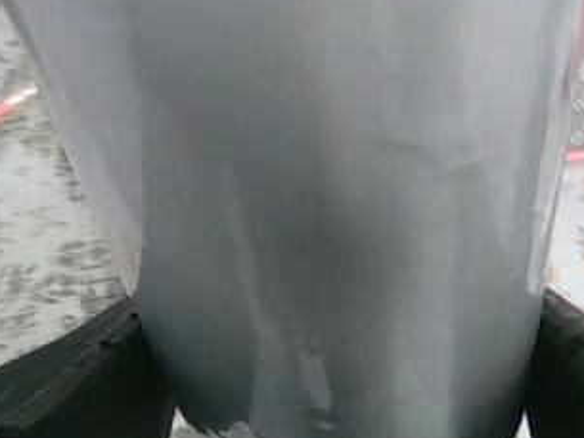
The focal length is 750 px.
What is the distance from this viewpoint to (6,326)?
1.299 ft

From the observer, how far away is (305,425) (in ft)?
0.34

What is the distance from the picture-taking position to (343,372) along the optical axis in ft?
0.31

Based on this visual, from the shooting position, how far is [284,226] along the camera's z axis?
78mm

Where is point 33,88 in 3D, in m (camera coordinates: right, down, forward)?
(-0.143, -0.073, 0.428)

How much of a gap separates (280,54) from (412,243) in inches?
1.07

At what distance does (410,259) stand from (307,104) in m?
0.02

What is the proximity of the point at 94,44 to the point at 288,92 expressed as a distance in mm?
18

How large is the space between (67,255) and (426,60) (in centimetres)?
36.0

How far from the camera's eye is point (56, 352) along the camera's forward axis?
104 millimetres

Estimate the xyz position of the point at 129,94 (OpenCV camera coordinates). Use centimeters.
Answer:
(-1.5, -1.2, 7.2)

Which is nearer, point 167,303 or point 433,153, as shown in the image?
point 433,153

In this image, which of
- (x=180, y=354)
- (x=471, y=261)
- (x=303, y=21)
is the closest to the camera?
(x=303, y=21)

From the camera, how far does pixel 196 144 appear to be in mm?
74

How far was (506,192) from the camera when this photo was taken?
0.08 m

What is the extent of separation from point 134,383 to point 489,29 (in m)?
0.07

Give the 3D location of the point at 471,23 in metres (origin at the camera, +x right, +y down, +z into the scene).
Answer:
(0.016, -0.018, 0.066)

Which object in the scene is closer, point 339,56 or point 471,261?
point 339,56

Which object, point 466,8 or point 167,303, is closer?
point 466,8

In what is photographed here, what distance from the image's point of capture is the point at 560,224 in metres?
0.38

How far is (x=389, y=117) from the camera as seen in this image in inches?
2.74

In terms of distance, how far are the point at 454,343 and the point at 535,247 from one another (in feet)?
0.05

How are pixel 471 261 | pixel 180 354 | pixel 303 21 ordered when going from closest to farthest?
pixel 303 21, pixel 471 261, pixel 180 354
